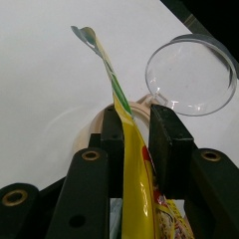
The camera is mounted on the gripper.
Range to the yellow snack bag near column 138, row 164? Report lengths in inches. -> 3.4 in
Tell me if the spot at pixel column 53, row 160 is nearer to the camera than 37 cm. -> yep
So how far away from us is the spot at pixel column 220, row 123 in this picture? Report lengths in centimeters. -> 40.0 cm
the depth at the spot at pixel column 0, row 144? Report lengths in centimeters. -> 25.3 cm
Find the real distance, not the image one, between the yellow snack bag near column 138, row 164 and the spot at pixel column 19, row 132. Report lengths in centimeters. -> 22.2 cm
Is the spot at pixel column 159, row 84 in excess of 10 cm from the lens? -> yep
